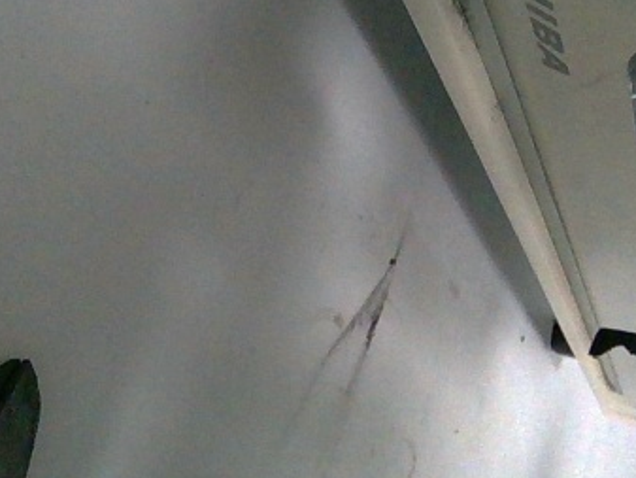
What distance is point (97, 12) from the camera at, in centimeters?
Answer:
about 9.8 cm
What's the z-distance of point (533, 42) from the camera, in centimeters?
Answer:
about 12.4 cm
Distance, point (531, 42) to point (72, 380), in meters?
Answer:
about 0.089 m
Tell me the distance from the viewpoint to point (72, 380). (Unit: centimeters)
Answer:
about 10.5 cm
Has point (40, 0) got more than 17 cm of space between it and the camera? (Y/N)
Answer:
N
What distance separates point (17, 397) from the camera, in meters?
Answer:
about 0.092 m
